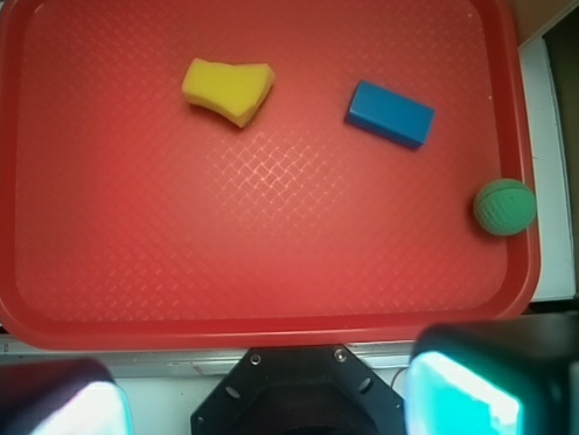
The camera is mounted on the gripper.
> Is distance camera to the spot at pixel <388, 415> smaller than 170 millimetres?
No
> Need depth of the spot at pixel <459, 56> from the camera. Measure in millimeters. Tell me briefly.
It's 318 millimetres away.
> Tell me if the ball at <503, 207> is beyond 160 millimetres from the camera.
Yes
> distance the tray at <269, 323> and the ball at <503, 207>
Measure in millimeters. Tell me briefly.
The distance is about 184 millimetres.
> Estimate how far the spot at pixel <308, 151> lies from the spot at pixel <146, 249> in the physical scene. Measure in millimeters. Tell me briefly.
Approximately 143 millimetres.
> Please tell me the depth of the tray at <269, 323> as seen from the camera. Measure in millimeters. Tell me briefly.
Somewhere near 276 millimetres.
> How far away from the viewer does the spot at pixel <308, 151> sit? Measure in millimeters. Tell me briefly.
Depth: 298 millimetres.
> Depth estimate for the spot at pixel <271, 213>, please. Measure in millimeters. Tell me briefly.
The depth is 290 millimetres.
